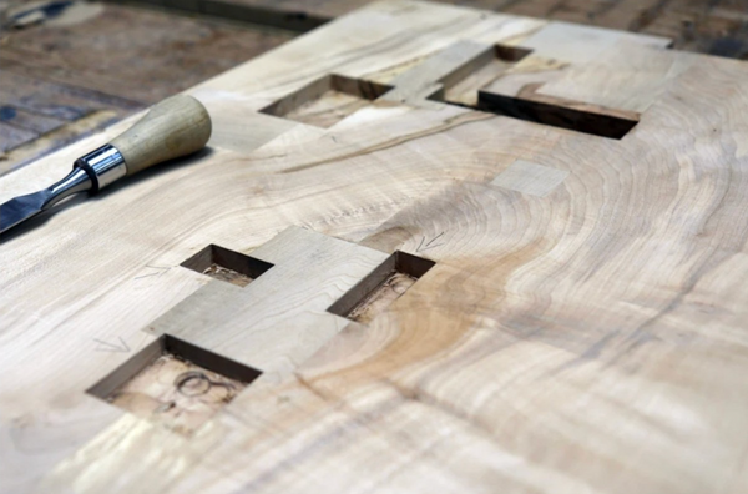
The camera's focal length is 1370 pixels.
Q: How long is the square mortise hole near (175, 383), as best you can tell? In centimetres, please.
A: 8.8cm
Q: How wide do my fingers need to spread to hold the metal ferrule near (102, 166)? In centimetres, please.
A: 2.4cm
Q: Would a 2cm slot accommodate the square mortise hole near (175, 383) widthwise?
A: No
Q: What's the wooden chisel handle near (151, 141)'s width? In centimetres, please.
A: 2.9cm
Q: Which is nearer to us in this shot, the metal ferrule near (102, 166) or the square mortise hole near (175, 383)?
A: The square mortise hole
